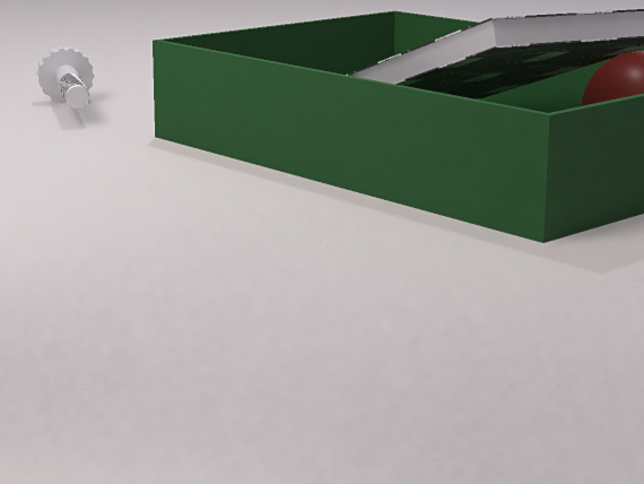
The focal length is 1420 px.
Checking the book located at (524,50) against the bolt located at (66,76), the one with less depth is the book.
Checking point (472,190) against point (155,75), the one with less depth is point (472,190).
Checking point (350,63) against point (577,112), the one with less depth is point (577,112).
